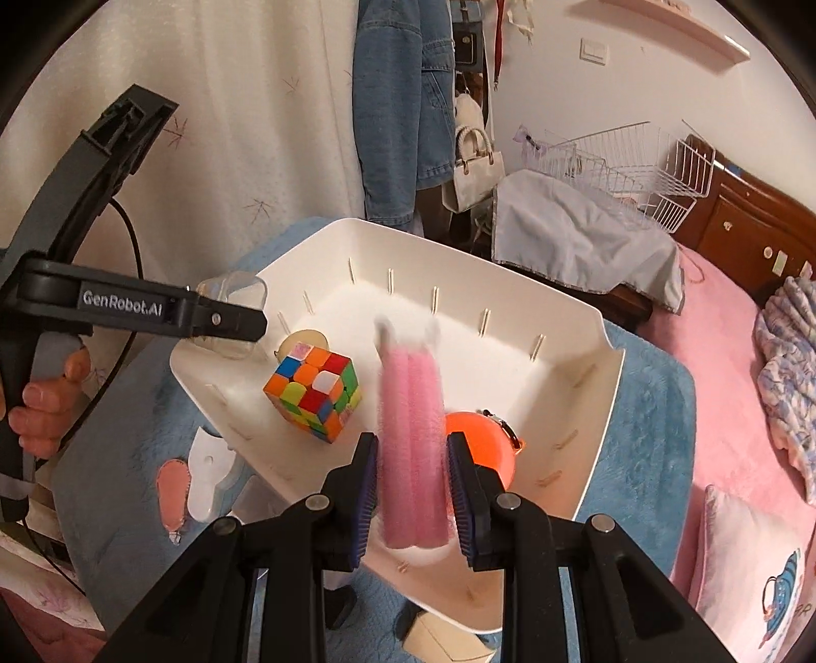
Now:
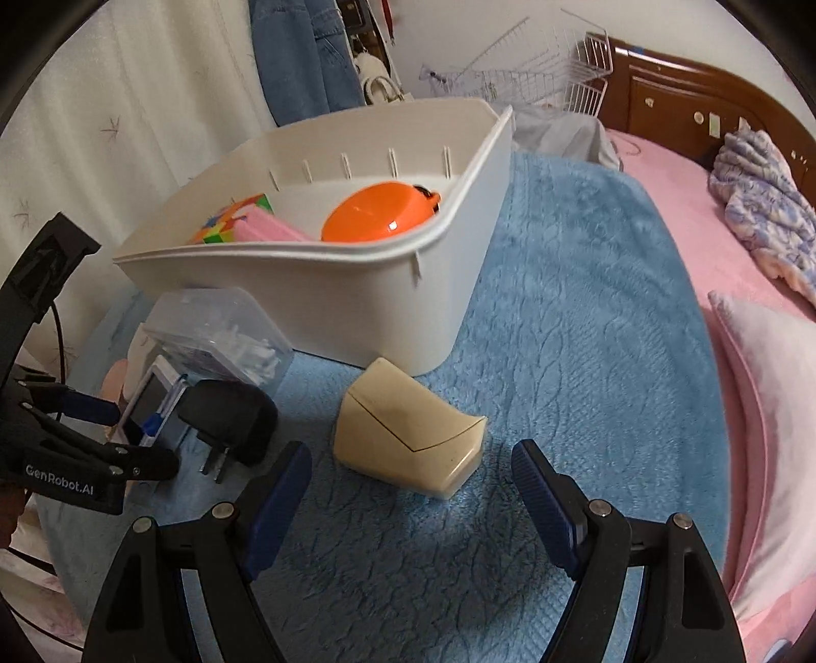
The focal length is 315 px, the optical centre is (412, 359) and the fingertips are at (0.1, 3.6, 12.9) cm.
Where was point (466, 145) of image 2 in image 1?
[564, 344]
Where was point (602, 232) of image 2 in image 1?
[637, 475]
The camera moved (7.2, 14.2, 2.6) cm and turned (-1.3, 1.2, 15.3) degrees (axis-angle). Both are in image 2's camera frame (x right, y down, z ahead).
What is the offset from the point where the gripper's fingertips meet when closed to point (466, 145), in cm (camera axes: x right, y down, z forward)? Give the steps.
In image 1: (564, 344)
Lens distortion: too large to triangulate
Depth by eye ≈ 24.0 cm
Right of the camera ≈ 5.1 cm
Down from the camera ≈ -20.0 cm
Offset = (right, down, depth) - fingertips = (5.1, -20.0, 24.0) - (0.1, 3.6, 12.9) = (5.0, -23.6, 11.1) cm
Between the fingers? no
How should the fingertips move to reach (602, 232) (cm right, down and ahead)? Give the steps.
In image 1: (637, 475)
Lens distortion: too large to triangulate
Depth by eye ≈ 19.9 cm
Right of the camera ≈ 14.9 cm
Down from the camera ≈ -9.9 cm
Offset = (right, down, depth) - fingertips = (14.9, -9.9, 19.9) - (0.1, 3.6, 12.9) = (14.8, -13.5, 7.0) cm
Between the fingers? no
